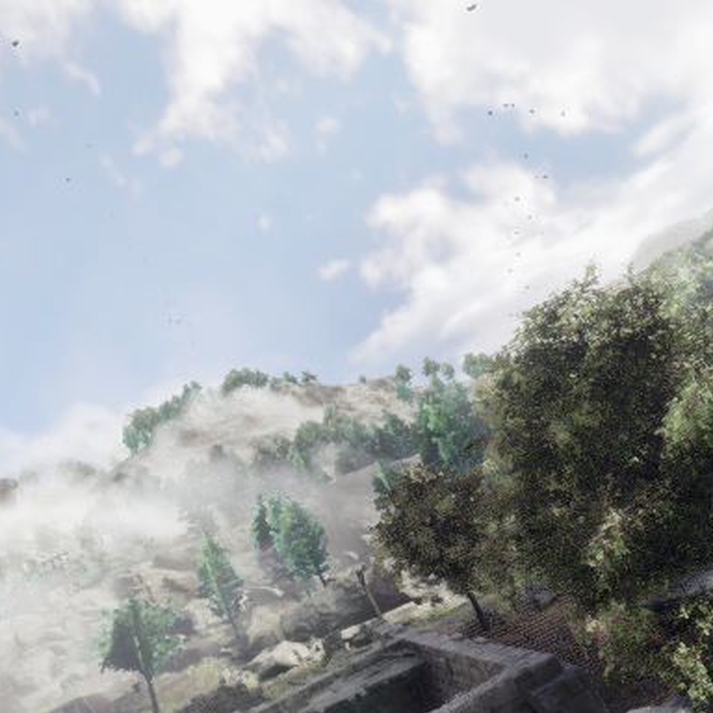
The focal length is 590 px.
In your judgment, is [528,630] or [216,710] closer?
[528,630]

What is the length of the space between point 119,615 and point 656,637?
4705 centimetres

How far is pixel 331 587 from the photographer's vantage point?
4986 cm

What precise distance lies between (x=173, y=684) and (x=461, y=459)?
3325cm

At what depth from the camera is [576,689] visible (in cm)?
1216

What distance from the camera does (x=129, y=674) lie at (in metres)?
56.9

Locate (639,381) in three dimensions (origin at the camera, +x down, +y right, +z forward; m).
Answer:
(0.50, 4.40, 10.22)

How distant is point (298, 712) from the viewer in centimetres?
1854

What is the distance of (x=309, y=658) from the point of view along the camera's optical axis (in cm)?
4288

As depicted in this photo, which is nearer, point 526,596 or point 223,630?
point 526,596

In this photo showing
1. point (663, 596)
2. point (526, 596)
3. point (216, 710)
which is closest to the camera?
point (663, 596)

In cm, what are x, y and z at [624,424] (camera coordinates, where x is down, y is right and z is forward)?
(130, 461, 1122)

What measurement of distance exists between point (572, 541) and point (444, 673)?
10157 millimetres

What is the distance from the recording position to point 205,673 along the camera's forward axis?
161ft

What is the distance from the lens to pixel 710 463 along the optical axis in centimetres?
1041

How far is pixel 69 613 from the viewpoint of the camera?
7317 cm

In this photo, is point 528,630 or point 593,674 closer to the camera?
point 593,674

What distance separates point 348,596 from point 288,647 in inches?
257

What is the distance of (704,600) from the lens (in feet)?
25.2

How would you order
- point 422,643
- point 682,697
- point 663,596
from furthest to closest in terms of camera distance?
1. point 422,643
2. point 663,596
3. point 682,697

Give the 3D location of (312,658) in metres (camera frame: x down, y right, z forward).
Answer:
(22.27, -3.45, 41.98)

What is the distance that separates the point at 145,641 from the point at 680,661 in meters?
44.1

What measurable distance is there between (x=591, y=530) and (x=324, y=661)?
33877 mm
